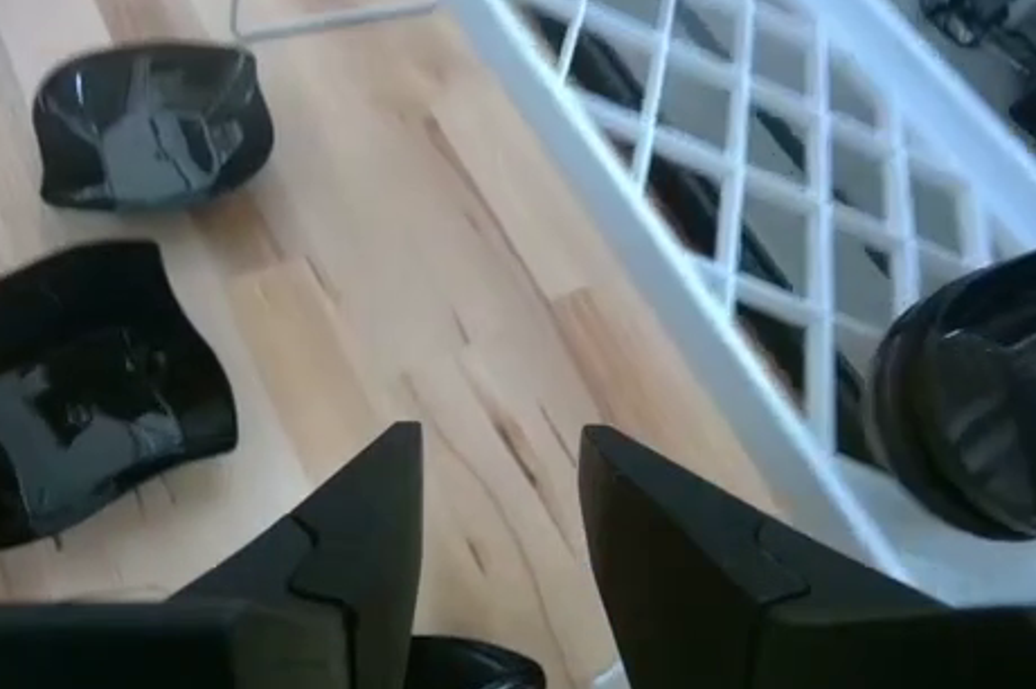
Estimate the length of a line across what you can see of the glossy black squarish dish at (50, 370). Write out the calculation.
Actual size: about 8.2 cm
Opposite edges: (11, 272), (101, 506)
Size in the image = sqrt((101 - 11)^2 + (506 - 272)^2) = 251 px
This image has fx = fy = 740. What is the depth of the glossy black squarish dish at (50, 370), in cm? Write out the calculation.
Depth = focal length * actual size / size in the image = 740 * 8.2 / 251 = 24.2 cm
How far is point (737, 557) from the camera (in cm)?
6.6
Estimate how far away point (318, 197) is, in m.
0.325
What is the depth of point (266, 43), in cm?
36.0
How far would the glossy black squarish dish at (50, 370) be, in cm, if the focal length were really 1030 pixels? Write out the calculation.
Depth = focal length * actual size / size in the image = 1030 * 8.2 / 251 = 33.6 cm
